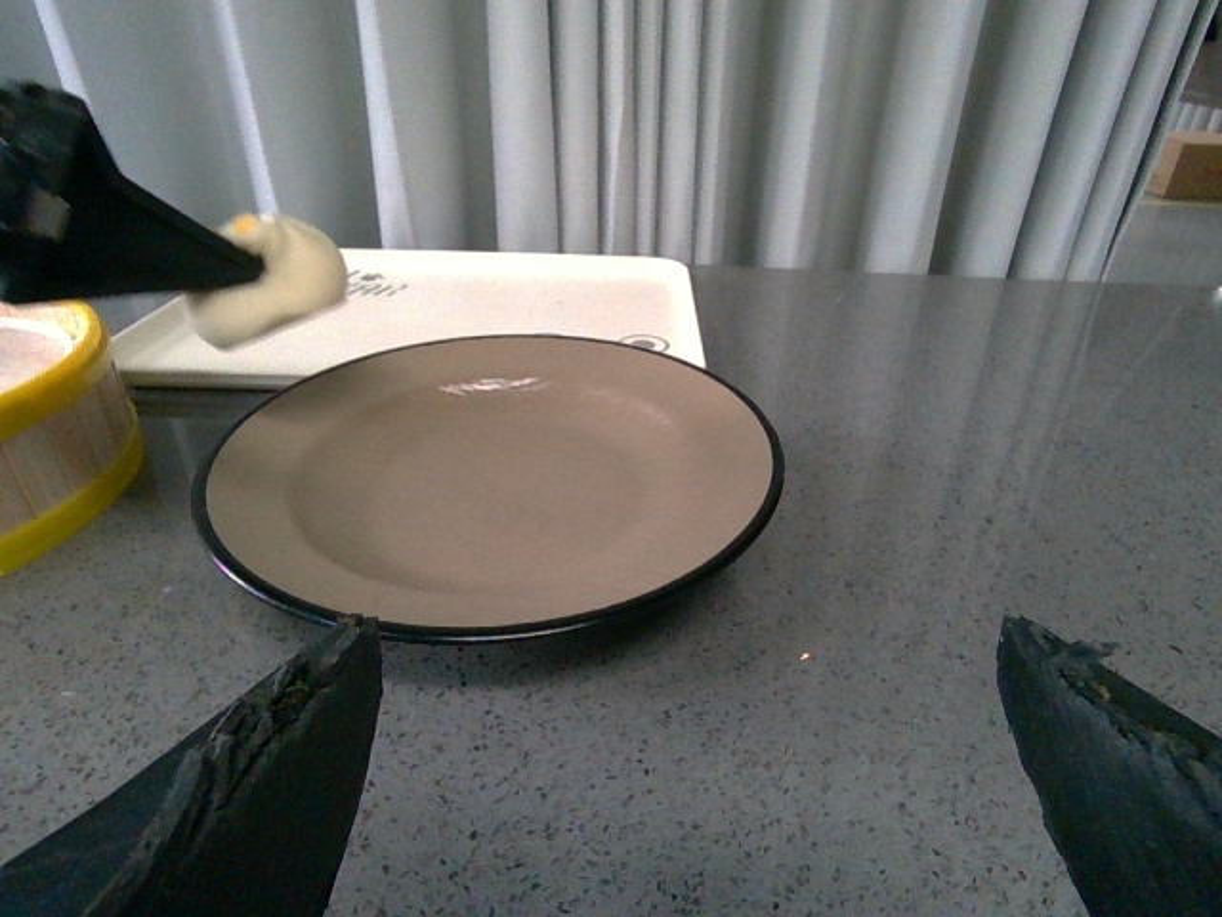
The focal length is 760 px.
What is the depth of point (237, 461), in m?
0.300
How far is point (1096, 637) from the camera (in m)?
0.284
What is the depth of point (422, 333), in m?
0.554
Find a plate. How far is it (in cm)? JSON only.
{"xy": [499, 480], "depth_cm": 35.0}
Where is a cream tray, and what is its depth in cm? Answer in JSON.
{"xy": [518, 295], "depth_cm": 62.6}
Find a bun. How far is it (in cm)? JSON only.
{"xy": [270, 277], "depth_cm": 28.5}
